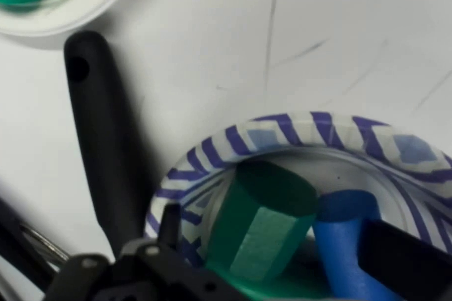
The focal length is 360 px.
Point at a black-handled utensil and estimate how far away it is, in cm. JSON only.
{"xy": [122, 185], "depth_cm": 17.3}
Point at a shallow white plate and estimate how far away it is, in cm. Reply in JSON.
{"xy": [62, 15], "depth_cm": 16.1}
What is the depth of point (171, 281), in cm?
10.4
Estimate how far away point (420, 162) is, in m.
0.124
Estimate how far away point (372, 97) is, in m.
0.155
